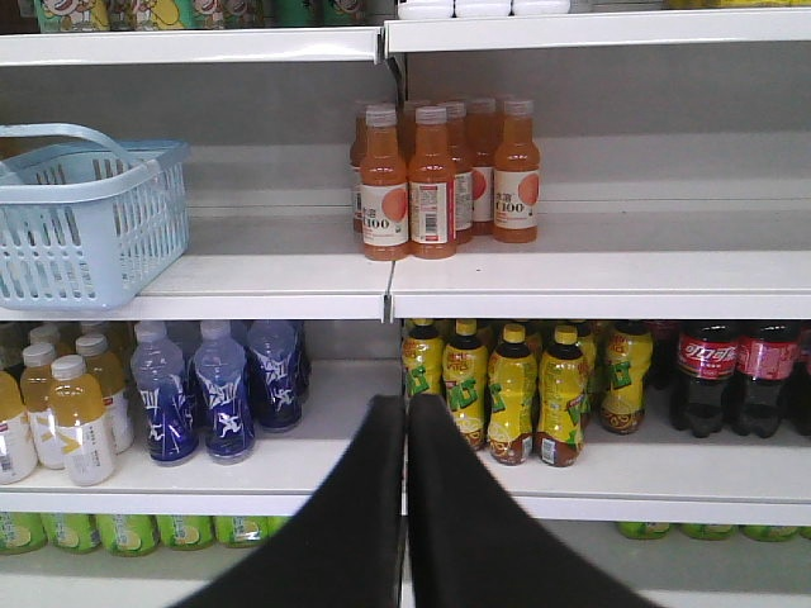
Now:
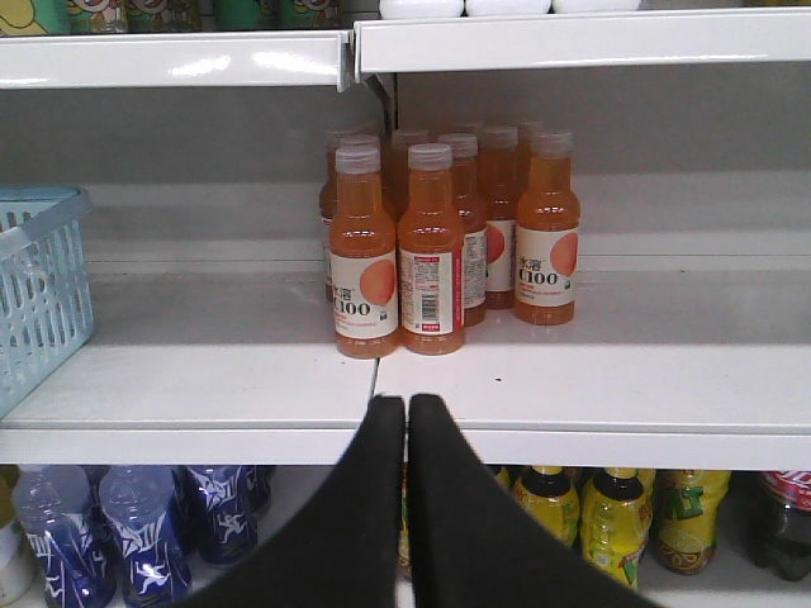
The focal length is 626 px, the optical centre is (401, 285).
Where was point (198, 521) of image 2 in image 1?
[259, 394]
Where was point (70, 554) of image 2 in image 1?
[170, 406]
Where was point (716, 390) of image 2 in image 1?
[627, 274]
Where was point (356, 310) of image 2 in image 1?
[379, 225]
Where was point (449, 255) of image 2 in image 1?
[444, 185]
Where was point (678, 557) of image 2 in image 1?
[615, 419]
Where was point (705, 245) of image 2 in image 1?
[641, 192]
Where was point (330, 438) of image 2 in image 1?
[364, 301]
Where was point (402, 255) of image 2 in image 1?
[411, 186]
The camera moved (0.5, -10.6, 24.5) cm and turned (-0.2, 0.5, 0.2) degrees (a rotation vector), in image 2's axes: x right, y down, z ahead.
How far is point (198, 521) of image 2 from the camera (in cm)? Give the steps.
In image 1: (259, 394)
Lens distortion: small
Without the rotation = (259, 394) rotated by (0.2, -0.5, -0.2) degrees = (254, 392)
Parallax in y = 392 - 521 = -129 px
Pixels from centre = 392 - 285 = 107 px
Depth = (focal length * move down - pixels from centre * move ahead) / parallax = (626 * (-10.6) - 107 * 24.5) / (-129) = (-6635.6 - 2621.5) / (-129) = -9257.1 / (-129) = 71.8 cm
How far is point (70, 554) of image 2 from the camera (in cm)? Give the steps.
In image 1: (170, 406)
Lens distortion: small
Without the rotation = (170, 406) rotated by (0.2, -0.5, -0.2) degrees = (164, 405)
Parallax in y = 405 - 554 = -149 px
Pixels from centre = 405 - 285 = 120 px
Depth = (focal length * move down - pixels from centre * move ahead) / parallax = (626 * (-10.6) - 120 * 24.5) / (-149) = (-6635.6 - 2940) / (-149) = -9575.6 / (-149) = 64.3 cm
